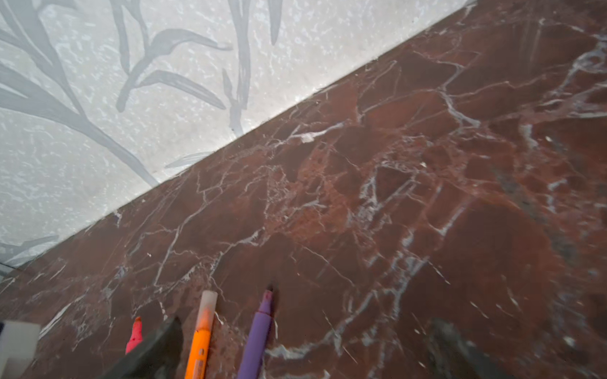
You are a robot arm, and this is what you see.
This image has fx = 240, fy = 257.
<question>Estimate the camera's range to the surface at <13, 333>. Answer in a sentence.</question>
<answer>From where the picture was taken, the surface at <13, 333> is about 15.5 centimetres away.</answer>
